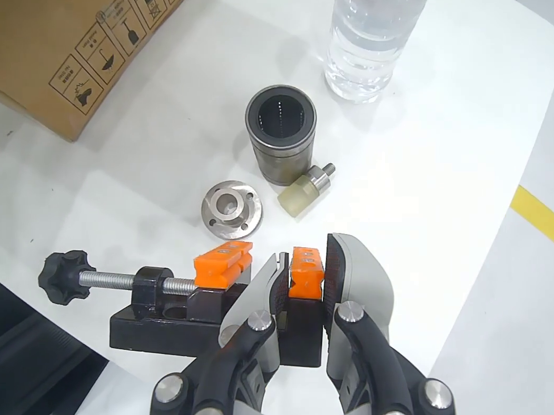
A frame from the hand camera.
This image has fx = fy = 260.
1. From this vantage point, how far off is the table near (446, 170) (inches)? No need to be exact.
The depth of the table near (446, 170) is 10 in.
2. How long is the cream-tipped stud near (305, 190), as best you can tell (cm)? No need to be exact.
The maximum extent of the cream-tipped stud near (305, 190) is roughly 6 cm.
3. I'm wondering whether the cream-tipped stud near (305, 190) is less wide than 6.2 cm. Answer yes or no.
yes
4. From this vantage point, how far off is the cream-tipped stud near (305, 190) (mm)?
The depth of the cream-tipped stud near (305, 190) is 231 mm.
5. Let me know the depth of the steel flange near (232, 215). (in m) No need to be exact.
The depth of the steel flange near (232, 215) is 0.22 m.
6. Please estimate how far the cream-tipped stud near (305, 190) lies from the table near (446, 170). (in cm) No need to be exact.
Going straight from the cream-tipped stud near (305, 190) to the table near (446, 170) covers 15 cm.
